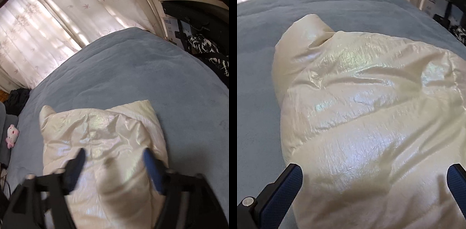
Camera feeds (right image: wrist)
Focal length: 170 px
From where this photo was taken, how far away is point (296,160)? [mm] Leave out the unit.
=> 108
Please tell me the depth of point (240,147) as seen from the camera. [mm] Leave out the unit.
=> 214
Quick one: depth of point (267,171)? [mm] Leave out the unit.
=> 199
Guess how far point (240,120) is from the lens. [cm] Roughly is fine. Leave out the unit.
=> 24
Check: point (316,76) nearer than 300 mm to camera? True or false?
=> true
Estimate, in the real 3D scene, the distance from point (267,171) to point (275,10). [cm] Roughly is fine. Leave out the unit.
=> 60
